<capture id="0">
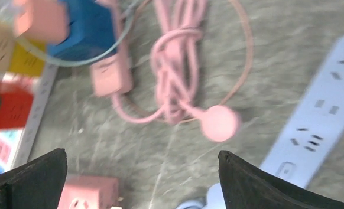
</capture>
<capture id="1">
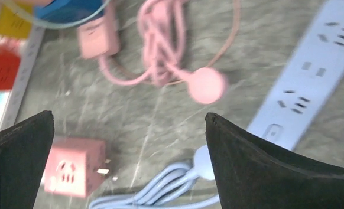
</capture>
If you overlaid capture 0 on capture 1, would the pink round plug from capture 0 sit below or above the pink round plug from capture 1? below
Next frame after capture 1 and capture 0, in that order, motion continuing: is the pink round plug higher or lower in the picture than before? lower
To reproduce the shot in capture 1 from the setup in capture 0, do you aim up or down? down
